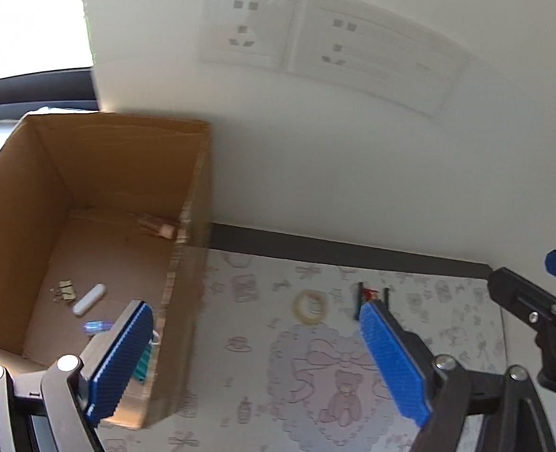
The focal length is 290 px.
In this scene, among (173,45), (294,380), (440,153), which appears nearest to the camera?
(173,45)

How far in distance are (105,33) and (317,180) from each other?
0.30 m

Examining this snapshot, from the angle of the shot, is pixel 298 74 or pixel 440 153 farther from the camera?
pixel 440 153

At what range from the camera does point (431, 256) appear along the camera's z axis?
0.52 m

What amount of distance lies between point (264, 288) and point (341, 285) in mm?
125

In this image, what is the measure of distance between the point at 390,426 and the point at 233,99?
1.580 feet

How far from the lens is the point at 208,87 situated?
0.26 meters

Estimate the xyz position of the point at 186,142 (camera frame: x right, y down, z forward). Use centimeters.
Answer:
(-10.1, -9.3, 30.2)

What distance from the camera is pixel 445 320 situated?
447 millimetres

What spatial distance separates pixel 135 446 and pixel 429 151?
52.4 centimetres

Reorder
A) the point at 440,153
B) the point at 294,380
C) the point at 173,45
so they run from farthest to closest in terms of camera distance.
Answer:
the point at 294,380, the point at 440,153, the point at 173,45

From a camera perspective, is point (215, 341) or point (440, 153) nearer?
point (440, 153)

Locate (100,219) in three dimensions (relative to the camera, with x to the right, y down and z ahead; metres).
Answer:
(-0.287, -0.010, 0.408)

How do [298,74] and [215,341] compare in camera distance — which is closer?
[298,74]

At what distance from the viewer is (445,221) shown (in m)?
0.42

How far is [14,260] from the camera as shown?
26.6cm

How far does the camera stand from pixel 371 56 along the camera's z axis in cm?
21.8

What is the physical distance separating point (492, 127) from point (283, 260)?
0.36 m

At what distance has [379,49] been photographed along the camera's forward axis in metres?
0.21

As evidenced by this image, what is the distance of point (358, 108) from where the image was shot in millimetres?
269

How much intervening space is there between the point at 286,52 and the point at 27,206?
1.249ft

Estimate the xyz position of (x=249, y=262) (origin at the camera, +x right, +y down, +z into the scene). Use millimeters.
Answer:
(-44, 55, 439)

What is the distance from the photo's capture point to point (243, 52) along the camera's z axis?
0.23 metres
